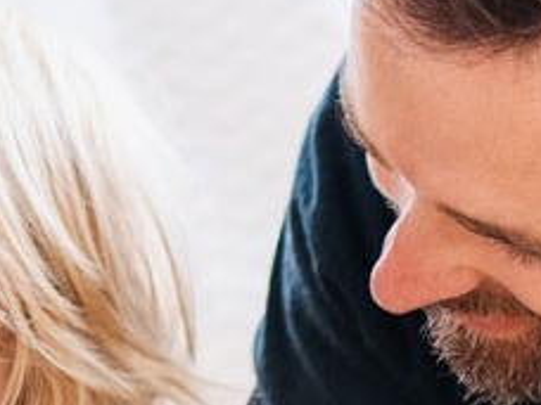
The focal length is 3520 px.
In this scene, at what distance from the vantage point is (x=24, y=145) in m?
1.49

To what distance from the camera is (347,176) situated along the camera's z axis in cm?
151

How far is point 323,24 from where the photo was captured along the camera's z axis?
107 inches

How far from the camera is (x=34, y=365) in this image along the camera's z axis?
1464 millimetres

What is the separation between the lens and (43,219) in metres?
1.48

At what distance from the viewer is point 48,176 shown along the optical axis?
150cm

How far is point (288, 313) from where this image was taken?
5.11 feet

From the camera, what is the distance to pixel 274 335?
1579mm
